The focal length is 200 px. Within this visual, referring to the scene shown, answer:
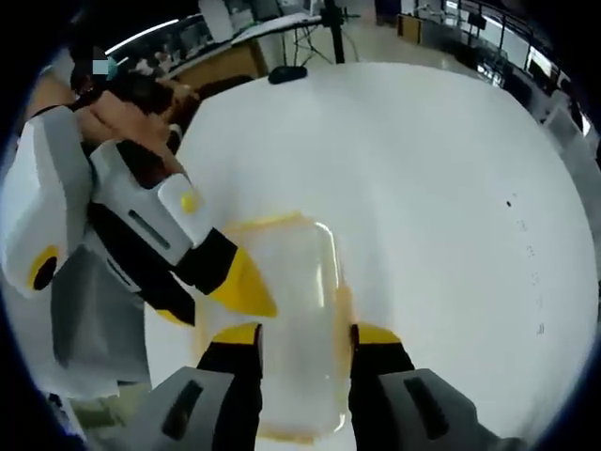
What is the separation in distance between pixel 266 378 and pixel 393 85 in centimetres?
56.8

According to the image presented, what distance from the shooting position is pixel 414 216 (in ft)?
0.686

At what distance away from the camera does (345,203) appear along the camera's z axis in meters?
0.232

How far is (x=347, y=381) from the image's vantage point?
0.157 meters

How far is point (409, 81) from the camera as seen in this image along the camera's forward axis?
333 mm

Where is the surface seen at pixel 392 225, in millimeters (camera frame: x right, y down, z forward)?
(102, -7, 211)

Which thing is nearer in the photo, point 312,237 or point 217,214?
point 312,237

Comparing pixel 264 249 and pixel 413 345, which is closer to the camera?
pixel 413 345

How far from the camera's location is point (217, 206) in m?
0.267

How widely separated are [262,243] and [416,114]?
0.351 meters

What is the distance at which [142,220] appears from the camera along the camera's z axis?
6.1 cm

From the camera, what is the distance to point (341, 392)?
5.99 inches

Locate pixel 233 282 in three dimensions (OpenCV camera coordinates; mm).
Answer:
(-31, 23, 84)

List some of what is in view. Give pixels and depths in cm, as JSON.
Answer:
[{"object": "counter", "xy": [441, 188], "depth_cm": 21.5}, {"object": "container", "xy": [296, 319], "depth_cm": 19.1}, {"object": "yellow latch", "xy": [344, 316], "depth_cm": 18.4}]

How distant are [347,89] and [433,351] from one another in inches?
18.39

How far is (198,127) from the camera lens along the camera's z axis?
38.0 centimetres

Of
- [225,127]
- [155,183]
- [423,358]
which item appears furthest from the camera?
[225,127]

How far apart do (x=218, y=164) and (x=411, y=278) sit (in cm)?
32.8
